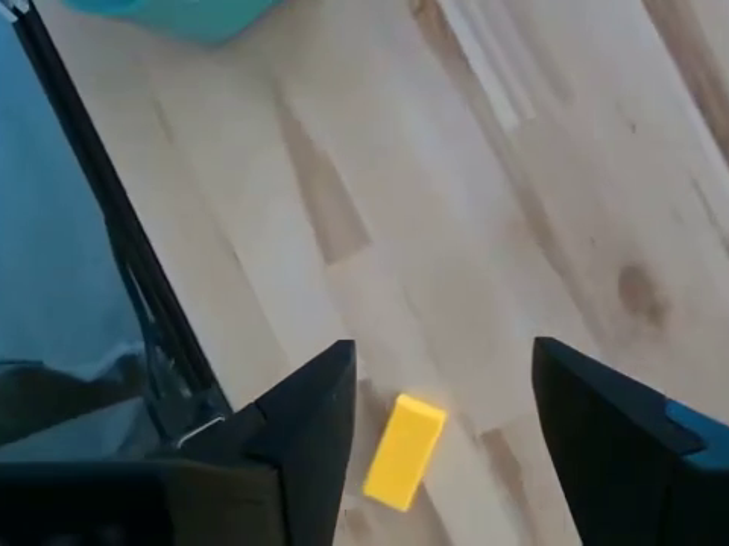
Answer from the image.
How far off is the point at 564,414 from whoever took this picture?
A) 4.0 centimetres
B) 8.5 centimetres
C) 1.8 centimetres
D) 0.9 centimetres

B) 8.5 centimetres

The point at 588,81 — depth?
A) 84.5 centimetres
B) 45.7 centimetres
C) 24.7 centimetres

C) 24.7 centimetres

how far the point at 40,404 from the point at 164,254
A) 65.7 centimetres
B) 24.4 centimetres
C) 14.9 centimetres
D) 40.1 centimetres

C) 14.9 centimetres

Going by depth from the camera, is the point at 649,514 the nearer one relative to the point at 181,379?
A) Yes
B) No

A) Yes

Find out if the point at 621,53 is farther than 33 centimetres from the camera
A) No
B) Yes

A) No

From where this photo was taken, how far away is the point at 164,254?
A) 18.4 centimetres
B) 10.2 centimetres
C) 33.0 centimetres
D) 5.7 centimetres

C) 33.0 centimetres

